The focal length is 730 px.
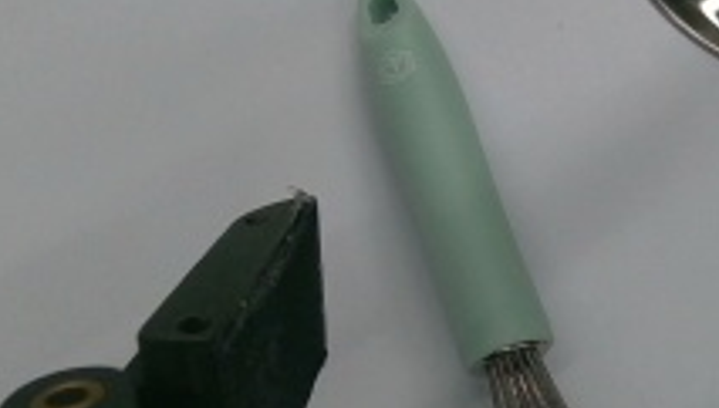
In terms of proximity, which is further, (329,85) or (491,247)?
(329,85)

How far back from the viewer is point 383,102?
0.201 metres

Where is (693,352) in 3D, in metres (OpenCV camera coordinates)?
(0.088, 0.039, 0.182)

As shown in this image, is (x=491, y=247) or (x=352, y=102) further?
(x=352, y=102)

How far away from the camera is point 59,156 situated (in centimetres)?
22.1

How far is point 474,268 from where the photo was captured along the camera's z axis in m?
0.170

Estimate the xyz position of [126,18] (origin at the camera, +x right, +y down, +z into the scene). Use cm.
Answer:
(-7.2, -5.9, 24.2)

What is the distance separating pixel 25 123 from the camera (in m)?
0.227

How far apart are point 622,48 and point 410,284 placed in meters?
0.104

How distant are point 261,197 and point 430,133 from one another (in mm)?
53

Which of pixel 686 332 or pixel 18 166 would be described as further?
pixel 18 166

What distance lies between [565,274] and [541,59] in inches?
2.84

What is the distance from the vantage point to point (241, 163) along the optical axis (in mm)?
216

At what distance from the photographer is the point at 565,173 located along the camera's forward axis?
8.15 inches

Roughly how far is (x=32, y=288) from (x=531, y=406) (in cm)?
13.3

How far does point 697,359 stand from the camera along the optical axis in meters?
0.181

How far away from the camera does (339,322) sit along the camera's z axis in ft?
0.635

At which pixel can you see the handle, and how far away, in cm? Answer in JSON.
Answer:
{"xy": [450, 183], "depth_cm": 18.1}
